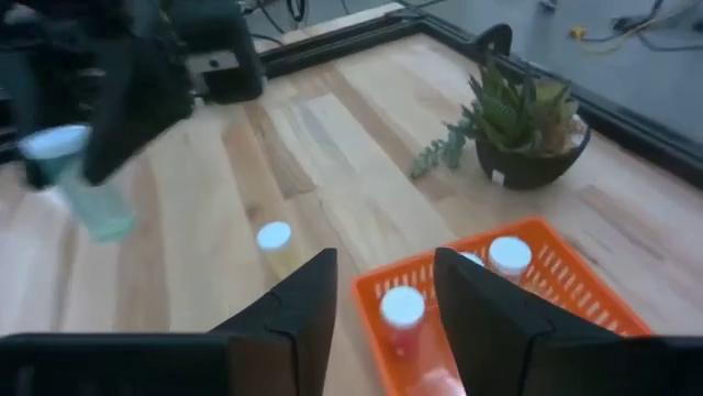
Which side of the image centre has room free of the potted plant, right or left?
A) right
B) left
B) left
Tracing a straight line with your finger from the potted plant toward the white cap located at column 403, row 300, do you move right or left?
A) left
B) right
A) left
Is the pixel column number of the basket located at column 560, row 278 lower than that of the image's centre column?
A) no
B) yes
A) no
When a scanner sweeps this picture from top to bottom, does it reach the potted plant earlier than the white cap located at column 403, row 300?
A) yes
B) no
A) yes
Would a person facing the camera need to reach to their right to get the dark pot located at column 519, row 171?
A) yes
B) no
B) no
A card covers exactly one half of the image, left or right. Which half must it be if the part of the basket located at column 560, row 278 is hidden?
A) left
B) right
B) right
